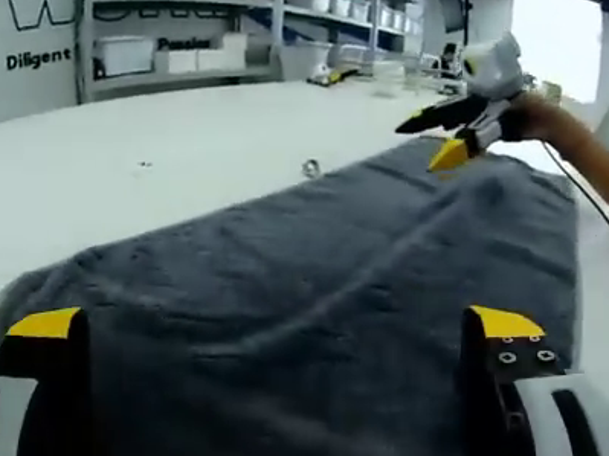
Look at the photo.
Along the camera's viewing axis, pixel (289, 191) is 33.8 centimetres out.
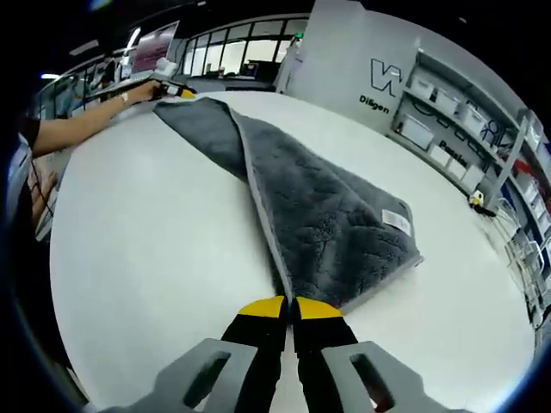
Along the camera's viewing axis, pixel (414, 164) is 57.1 centimetres out.
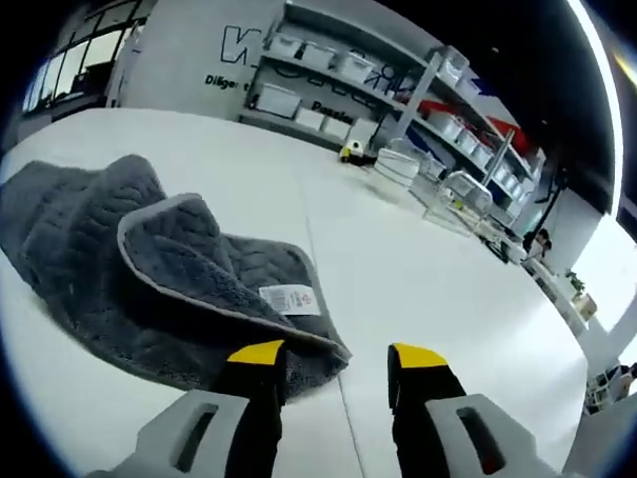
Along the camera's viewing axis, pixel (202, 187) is 28.8 centimetres out.
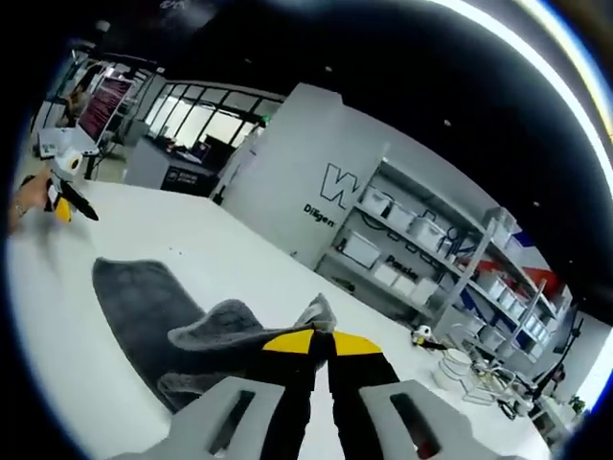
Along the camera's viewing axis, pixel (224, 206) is 276.6 centimetres out.
